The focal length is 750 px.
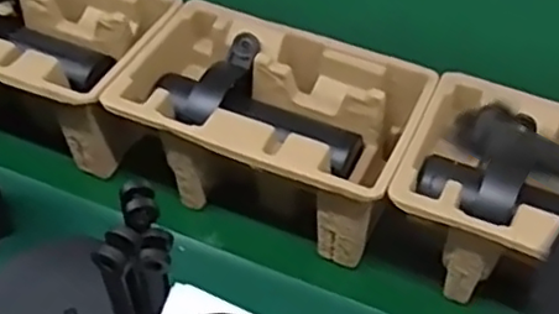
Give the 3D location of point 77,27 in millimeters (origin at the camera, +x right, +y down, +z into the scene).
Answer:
(-182, -116, 679)

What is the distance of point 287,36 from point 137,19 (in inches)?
5.43

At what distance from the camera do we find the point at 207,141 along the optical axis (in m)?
0.54

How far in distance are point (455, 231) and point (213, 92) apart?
0.21m

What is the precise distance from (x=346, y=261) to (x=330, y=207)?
62 millimetres

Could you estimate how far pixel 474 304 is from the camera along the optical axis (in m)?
0.56

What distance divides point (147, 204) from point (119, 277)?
54 mm

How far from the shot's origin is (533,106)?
563 mm

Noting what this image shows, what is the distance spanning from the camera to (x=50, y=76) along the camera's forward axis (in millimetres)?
584

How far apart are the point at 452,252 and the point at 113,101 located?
27.5cm

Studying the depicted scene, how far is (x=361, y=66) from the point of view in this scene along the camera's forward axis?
60.2 centimetres

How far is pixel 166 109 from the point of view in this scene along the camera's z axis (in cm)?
57.2

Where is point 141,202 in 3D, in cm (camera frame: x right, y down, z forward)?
(-8.6, 2.8, 46.6)

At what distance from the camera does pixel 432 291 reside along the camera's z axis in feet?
1.89

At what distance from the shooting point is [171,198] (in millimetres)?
627

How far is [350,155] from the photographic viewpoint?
59.1cm

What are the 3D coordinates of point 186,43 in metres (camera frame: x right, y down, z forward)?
(-0.079, -0.096, 0.637)
